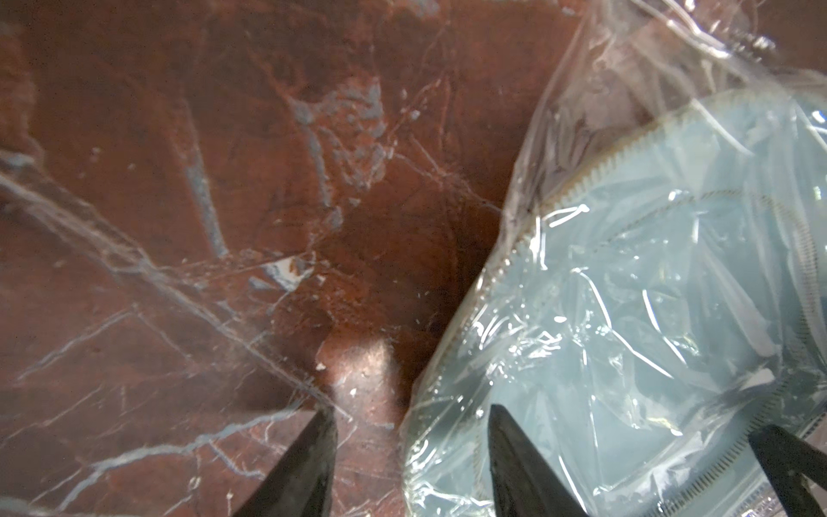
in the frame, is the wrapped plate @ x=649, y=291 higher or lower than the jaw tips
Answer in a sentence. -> The wrapped plate @ x=649, y=291 is higher in the frame.
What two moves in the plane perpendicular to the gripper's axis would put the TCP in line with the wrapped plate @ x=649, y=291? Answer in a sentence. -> It's 0.088 m to the right and 0.029 m up.
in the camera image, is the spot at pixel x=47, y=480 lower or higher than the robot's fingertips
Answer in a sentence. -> In the camera image, the spot at pixel x=47, y=480 appears lower than the robot's fingertips.
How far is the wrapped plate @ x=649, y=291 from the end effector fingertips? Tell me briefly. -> 0.097 m in a straight line.
